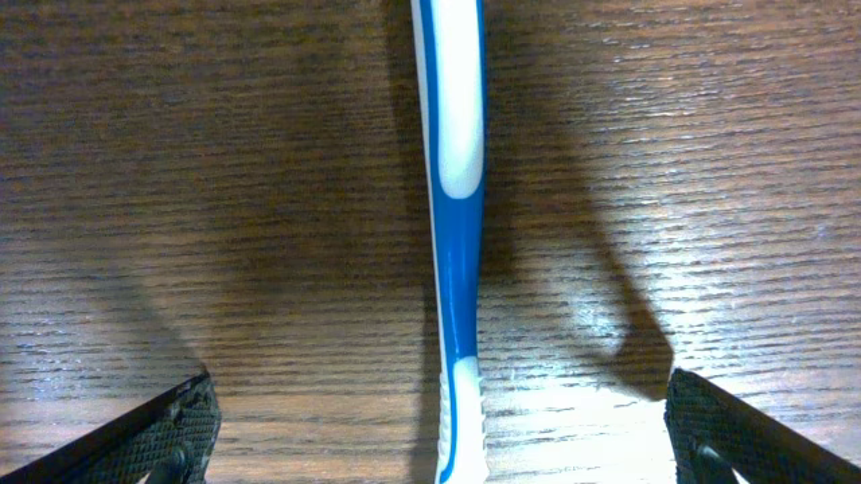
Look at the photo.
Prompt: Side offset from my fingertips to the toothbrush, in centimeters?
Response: right by 0.3 cm

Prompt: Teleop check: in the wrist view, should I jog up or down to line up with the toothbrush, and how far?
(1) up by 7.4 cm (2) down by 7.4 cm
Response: (1)

